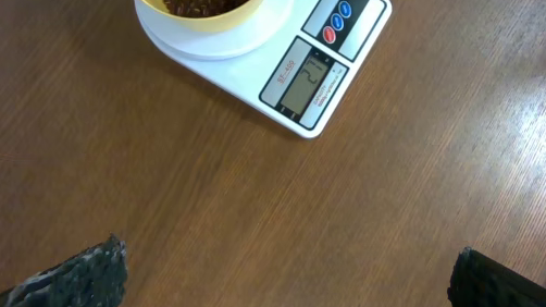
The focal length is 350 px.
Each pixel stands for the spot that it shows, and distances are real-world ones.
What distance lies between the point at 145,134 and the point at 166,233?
9.1 centimetres

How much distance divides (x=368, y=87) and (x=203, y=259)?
8.38 inches

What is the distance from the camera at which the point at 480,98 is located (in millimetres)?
316

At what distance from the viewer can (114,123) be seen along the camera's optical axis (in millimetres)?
332

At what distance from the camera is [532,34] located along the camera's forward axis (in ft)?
1.05

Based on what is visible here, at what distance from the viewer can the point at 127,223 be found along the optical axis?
31.9 cm

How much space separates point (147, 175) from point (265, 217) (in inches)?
4.43

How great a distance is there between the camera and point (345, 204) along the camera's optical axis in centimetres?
31.1

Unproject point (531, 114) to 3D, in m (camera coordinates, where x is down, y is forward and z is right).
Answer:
(-0.036, 0.312, 0.241)

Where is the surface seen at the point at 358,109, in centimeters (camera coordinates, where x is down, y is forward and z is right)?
(-4.1, 32.1, 7.9)

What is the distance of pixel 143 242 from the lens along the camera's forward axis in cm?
31.6

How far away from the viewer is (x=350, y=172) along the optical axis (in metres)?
0.31

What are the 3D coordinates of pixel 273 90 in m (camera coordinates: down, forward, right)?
(-0.054, 0.305, 0.001)

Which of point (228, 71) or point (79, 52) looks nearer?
point (228, 71)

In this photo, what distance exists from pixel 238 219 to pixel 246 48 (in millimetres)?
148

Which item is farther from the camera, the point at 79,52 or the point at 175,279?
the point at 79,52

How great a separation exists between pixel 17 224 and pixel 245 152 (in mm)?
210

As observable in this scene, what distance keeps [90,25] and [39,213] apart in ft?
0.59

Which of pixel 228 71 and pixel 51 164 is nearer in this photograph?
pixel 228 71

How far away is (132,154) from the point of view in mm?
327

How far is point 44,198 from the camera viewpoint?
326mm
